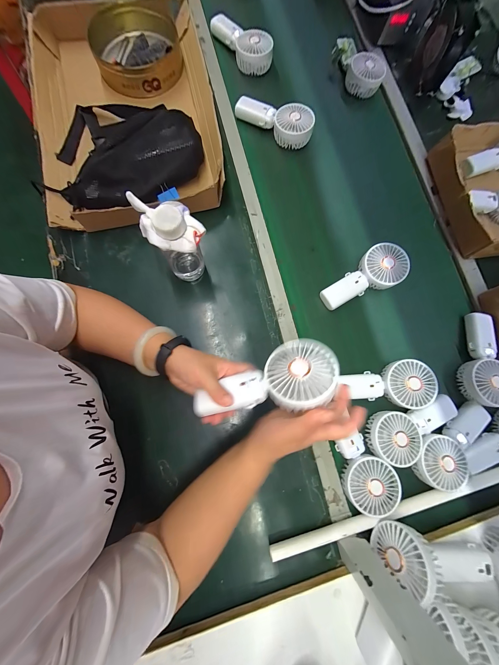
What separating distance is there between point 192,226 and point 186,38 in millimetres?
586

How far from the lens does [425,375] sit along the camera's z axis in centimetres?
40.6

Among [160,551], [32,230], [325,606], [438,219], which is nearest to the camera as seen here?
[160,551]

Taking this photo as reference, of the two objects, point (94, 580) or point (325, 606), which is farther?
point (325, 606)

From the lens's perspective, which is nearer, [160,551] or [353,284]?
[160,551]

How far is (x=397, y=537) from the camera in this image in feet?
1.066

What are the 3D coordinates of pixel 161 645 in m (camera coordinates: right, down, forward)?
(-0.129, 0.453, 0.307)

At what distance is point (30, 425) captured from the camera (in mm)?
194

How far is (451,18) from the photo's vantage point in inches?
19.98

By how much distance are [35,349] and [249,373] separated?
0.782 ft

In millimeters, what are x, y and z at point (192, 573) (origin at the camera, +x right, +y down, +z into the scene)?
(-71, 298, 265)

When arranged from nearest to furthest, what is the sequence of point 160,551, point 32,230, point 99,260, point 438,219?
point 160,551, point 99,260, point 438,219, point 32,230

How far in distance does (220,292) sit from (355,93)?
2.089ft

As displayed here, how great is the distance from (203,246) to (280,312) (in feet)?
0.700

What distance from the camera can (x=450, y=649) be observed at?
204 mm

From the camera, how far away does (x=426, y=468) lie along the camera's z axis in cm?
37.6

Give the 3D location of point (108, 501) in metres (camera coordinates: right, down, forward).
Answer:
(-0.152, 0.181, 0.229)

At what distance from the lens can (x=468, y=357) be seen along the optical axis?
45.9cm

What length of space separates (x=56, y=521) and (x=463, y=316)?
2.366 ft

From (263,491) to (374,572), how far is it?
172 mm

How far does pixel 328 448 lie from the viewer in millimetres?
405

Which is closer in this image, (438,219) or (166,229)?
(166,229)

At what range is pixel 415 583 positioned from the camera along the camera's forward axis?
0.946ft
